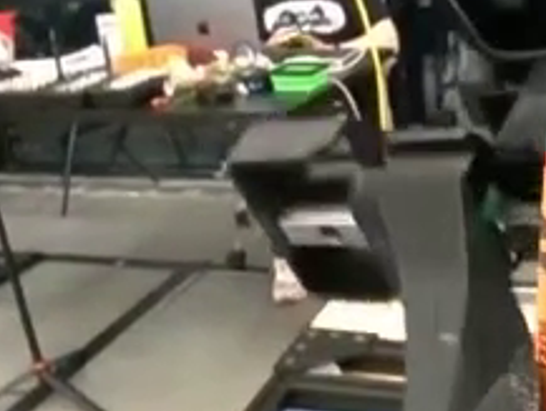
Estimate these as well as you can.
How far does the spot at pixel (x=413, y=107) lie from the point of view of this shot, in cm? 320.7 cm
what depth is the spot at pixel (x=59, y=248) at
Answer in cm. 322.2 cm
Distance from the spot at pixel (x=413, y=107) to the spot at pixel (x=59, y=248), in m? 1.427 m
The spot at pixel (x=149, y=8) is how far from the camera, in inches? 92.9 in
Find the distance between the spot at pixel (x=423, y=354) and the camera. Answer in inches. 6.2 in
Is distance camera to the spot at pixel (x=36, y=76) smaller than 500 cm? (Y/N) Y
